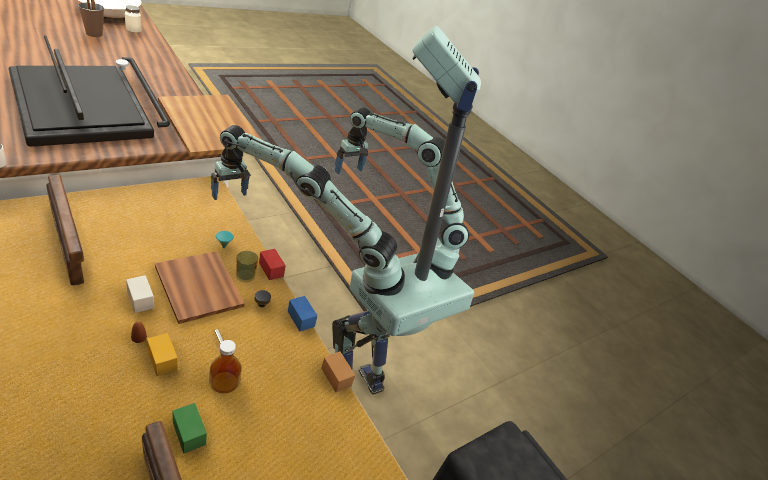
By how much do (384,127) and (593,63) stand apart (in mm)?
3240

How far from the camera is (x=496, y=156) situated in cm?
486.1

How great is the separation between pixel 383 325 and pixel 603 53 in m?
3.567

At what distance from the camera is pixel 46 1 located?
3007 mm

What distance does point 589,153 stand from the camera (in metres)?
4.515

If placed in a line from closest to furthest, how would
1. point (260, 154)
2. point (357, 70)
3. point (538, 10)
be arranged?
1. point (260, 154)
2. point (538, 10)
3. point (357, 70)

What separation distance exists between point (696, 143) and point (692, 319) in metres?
1.298

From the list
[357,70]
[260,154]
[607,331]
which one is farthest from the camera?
[357,70]

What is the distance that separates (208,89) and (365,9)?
10.554 ft

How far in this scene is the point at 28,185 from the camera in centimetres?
194.7

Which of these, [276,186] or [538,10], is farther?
[538,10]

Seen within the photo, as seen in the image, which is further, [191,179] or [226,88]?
[226,88]

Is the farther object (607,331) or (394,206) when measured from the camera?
(394,206)

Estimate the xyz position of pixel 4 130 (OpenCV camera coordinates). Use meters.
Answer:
(-1.484, -0.428, 1.994)

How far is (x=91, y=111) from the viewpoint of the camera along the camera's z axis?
2.124 m

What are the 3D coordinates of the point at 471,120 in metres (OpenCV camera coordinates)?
(0.923, -1.260, 5.377)

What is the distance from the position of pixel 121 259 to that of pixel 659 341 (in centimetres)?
319.1

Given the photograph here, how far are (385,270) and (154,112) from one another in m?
1.407

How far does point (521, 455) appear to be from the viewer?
1.720 meters

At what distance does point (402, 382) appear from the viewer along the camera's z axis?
8.511 feet

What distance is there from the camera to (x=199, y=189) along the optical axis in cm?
220.0

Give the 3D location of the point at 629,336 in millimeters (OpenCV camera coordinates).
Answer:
(1591, 625, 3304)

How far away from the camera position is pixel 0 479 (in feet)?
3.921
